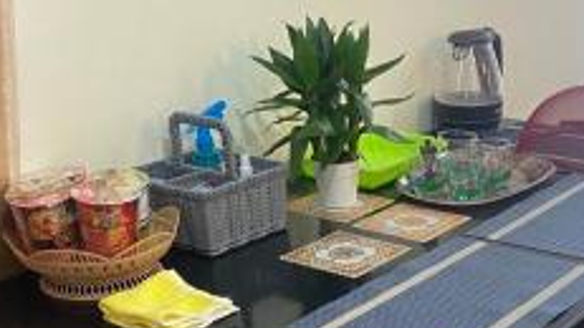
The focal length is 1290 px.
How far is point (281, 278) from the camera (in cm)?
183.2
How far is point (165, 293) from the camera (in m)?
1.716
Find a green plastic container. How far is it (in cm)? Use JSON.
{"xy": [380, 160], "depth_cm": 216.8}
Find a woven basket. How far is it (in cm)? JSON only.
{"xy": [97, 268], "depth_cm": 172.1}
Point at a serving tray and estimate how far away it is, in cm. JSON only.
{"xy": [509, 190], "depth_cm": 215.4}
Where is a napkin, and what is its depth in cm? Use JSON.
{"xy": [165, 306], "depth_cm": 168.9}
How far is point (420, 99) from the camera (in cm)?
259.2
